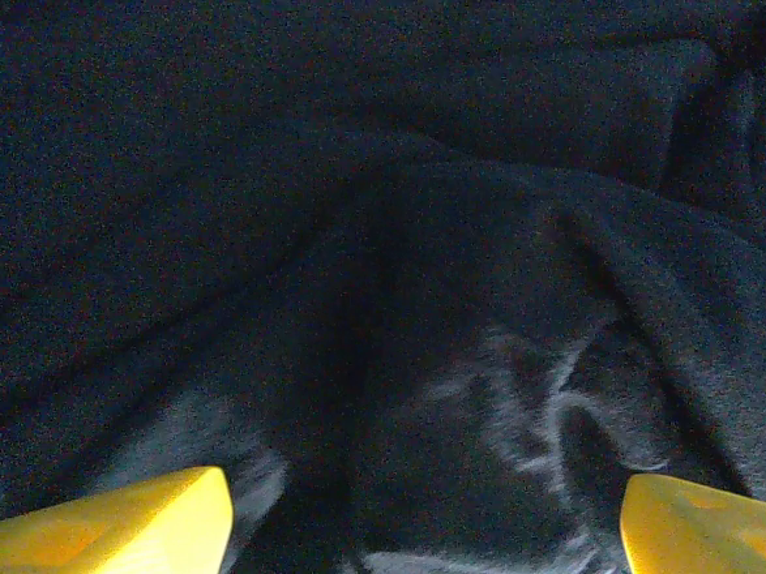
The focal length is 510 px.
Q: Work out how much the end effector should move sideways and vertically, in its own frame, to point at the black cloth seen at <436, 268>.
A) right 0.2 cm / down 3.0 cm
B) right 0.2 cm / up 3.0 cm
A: B) right 0.2 cm / up 3.0 cm
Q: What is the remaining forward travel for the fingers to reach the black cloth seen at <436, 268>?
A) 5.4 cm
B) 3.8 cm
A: B) 3.8 cm
